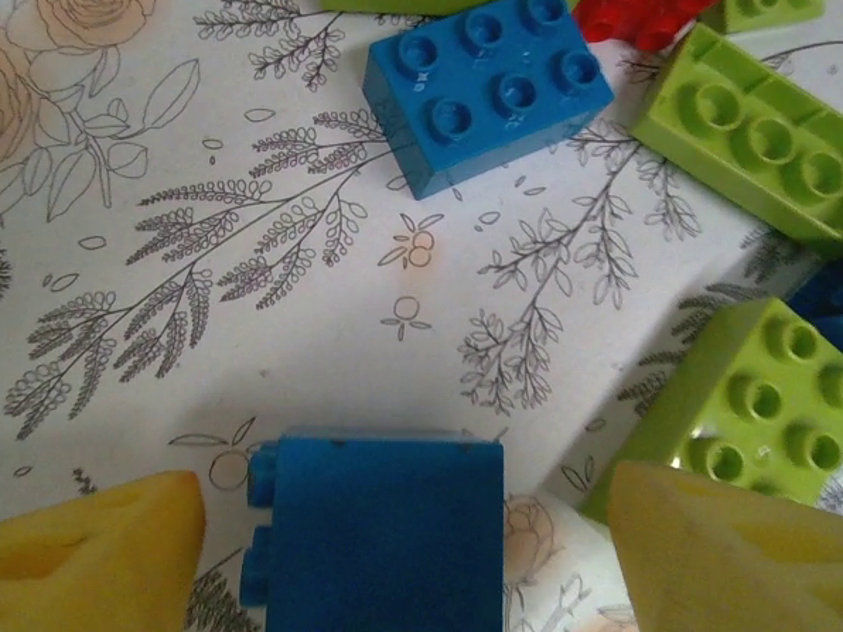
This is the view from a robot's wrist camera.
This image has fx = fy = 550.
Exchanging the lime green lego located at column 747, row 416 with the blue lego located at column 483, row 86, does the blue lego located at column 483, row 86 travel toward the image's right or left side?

Right

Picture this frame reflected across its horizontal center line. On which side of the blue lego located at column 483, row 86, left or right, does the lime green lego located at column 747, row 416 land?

Right

